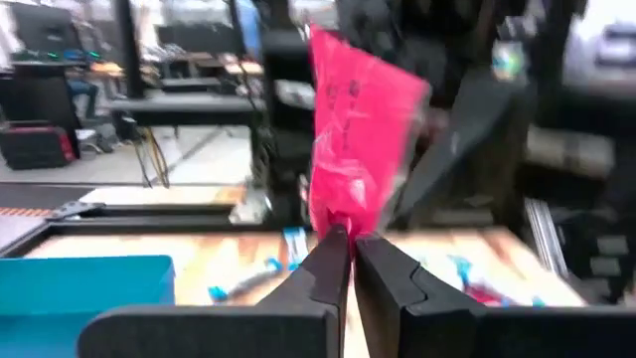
Input: Let me know how far beyond pixel (496, 216) pixel (121, 140) sits along the viewing direction.
a. 339cm
b. 1500cm
c. 713cm
Output: a
Input: What depth would a depth sensor at the camera report for the red crinkly packet at (355, 139)?
a. 39cm
b. 20cm
c. 10cm
Output: c
Input: Pixel (613, 188) is it farther from camera than pixel (502, 262)?
a. No
b. Yes
Output: a
Input: Give me the depth of pixel (380, 196).
a. 14cm
b. 7cm
c. 10cm
Output: c
Input: What's the camera depth reading for pixel (229, 142)?
a. 853cm
b. 400cm
Output: b
Input: depth from camera for pixel (408, 294)
a. 11cm
b. 2cm
c. 6cm
d. 4cm
Output: c
